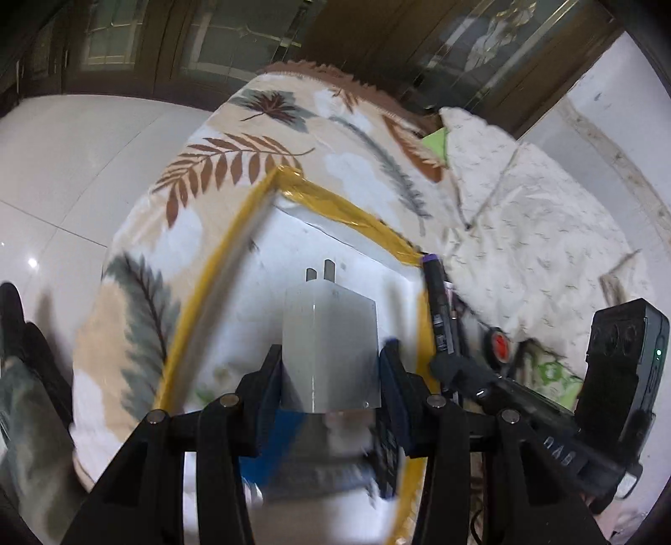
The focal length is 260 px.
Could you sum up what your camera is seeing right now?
A black gripper holds a white two-pin plug above a yellow-edged white box, which sits on leaf-patterned fabric near a pale tiled floor.
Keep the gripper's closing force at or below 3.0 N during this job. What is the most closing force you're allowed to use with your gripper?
I'm allowed to use at most 3.0 N of closing force.
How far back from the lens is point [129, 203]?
about 0.570 m
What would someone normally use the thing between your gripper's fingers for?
It plugs into a wall socket to power or charge an electronic device.
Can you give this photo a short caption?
Gripper holding a white plug
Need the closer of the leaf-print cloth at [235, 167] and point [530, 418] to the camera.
point [530, 418]
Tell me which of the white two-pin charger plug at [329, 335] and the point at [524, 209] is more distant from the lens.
the point at [524, 209]
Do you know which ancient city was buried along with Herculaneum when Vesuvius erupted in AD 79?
Pompeii was buried along with Herculaneum in that eruption.
